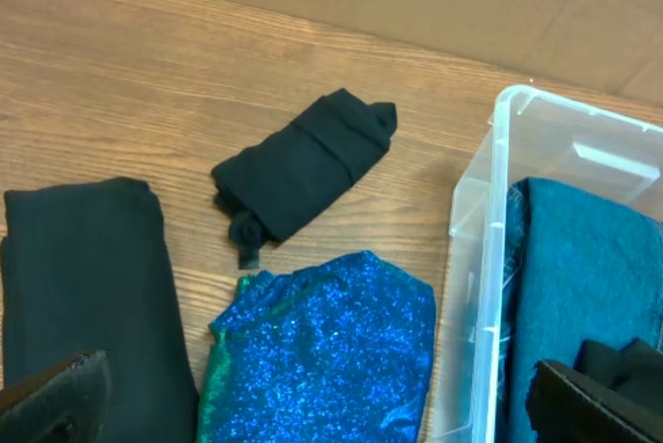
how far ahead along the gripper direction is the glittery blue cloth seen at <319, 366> 6.7 inches.
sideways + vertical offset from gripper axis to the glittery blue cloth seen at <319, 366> Right 0.1 inches, then down 6.5 inches.
